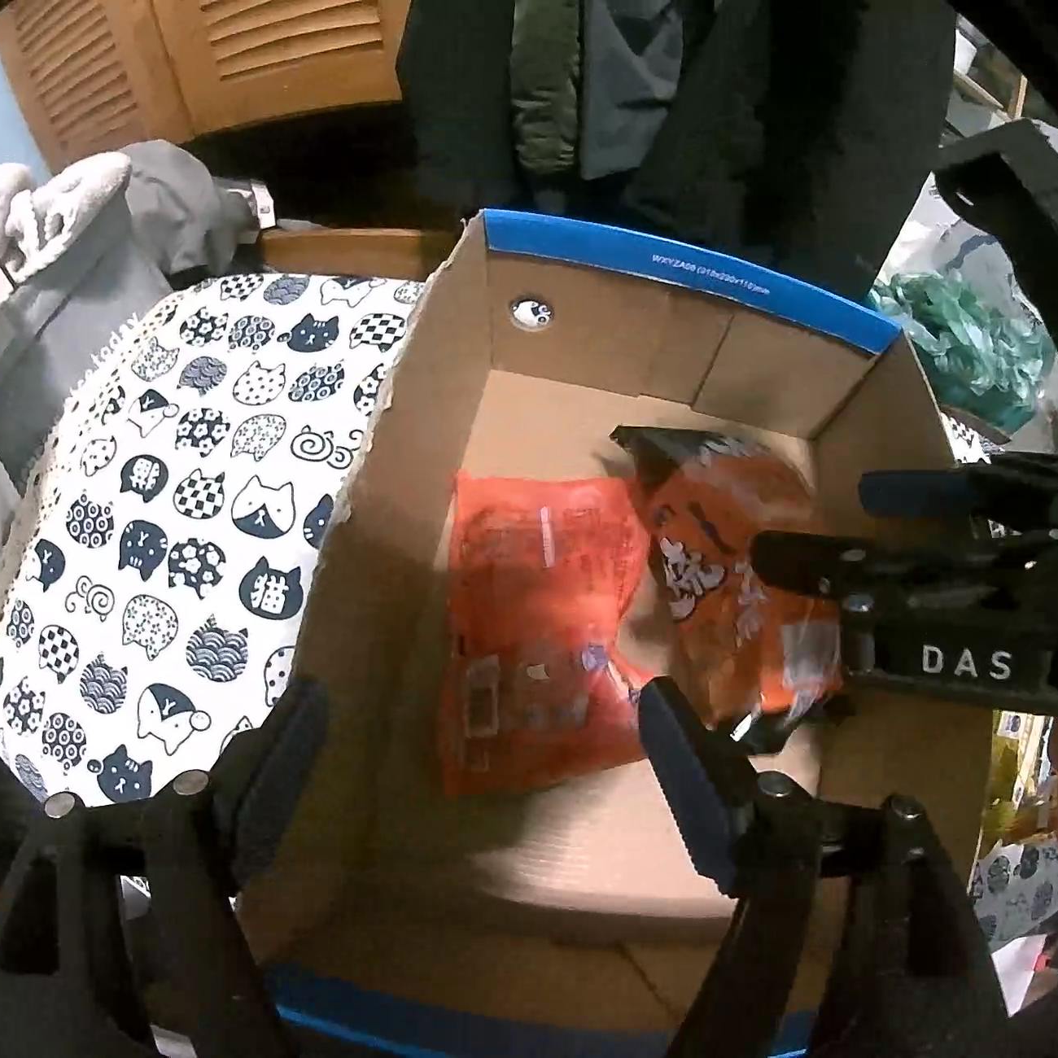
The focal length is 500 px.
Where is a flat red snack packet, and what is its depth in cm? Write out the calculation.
Position in the image: (534, 627)
Edge pixels: (449, 633), (617, 639)
Apparent size = sqrt((617 - 449)^2 + (639 - 633)^2) = 168 px
True size: about 6.8 cm
Depth = focal length * true size / apparent size = 500 * 6.8 / 168 = 20.2 cm
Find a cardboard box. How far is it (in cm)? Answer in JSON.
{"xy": [656, 846], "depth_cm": 18.4}
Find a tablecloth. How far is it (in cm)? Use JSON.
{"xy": [175, 522], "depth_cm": 26.1}
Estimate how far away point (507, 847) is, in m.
0.189
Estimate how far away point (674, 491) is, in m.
0.202
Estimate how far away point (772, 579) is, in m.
0.136
